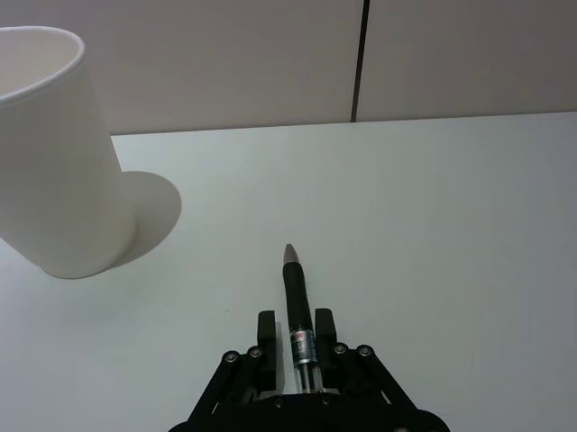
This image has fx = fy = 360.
distance from camera to the spot at x=466, y=76 in cm? Roughly is fine. Answer: 28 centimeters
distance from camera to the pen near x=294, y=282 in cm? Roughly is fine. Answer: 19 centimeters
distance from camera to the spot at x=217, y=252 in cm? Roughly is fine. Answer: 22 centimeters
distance from camera to the spot at x=23, y=29 in cm? Roughly is fine. Answer: 17 centimeters
distance from camera to the spot at x=325, y=33 in cm? Roughly is fine. Answer: 25 centimeters
distance from camera to the spot at x=277, y=208 in cm? Roughly is fine. Answer: 25 centimeters
is the camera less than 20 centimeters away from the spot at x=135, y=24 Answer: no
Please give distance of the spot at x=135, y=24 from the pen near x=294, y=282. Report lengths in cm. Roughly is fine. Answer: 21 centimeters
